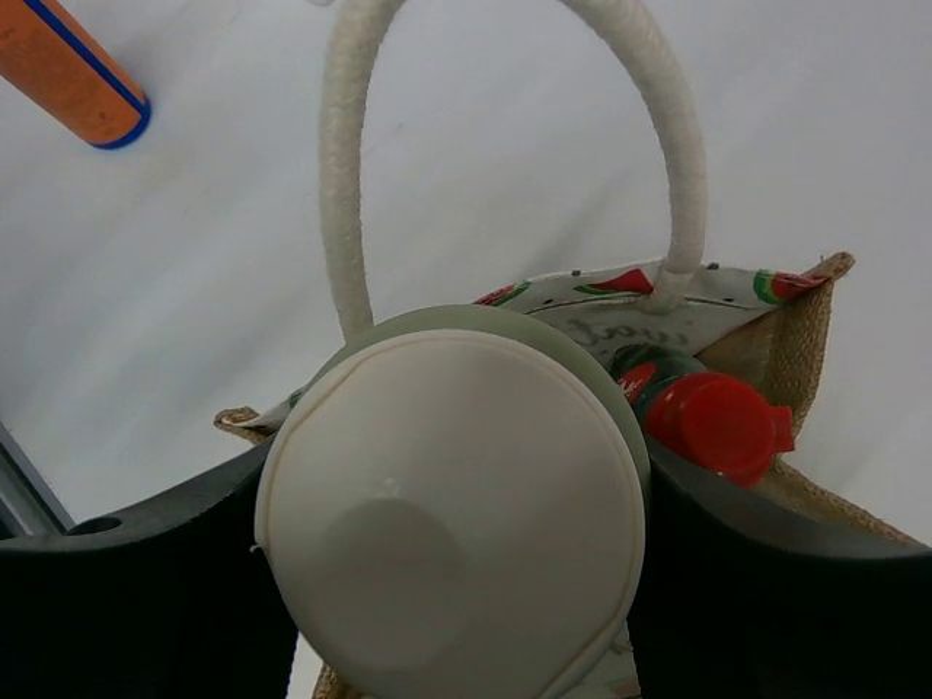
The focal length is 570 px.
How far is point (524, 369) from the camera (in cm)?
7.8
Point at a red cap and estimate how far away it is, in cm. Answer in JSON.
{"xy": [709, 415], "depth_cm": 13.1}
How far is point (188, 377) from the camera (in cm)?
35.7
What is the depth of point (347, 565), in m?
0.08
